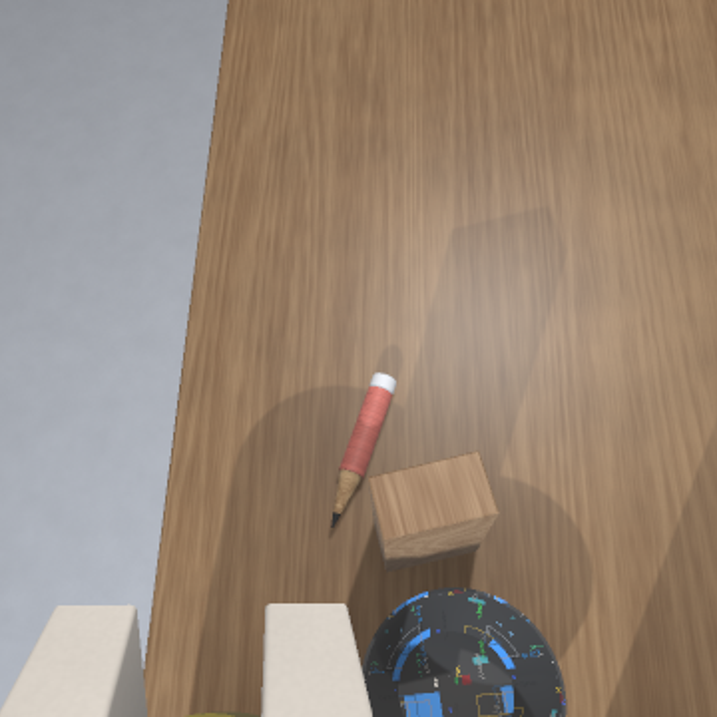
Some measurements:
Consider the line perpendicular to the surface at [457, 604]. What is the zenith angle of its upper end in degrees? 68°
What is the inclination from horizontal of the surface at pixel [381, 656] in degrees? 67°
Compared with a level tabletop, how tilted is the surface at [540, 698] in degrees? 65°
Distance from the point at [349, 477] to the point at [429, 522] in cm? 10.8 cm
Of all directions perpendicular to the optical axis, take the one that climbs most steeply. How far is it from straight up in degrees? 66°
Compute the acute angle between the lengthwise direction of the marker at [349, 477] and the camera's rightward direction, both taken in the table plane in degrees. 71°
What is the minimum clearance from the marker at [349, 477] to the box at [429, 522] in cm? 1.7 cm
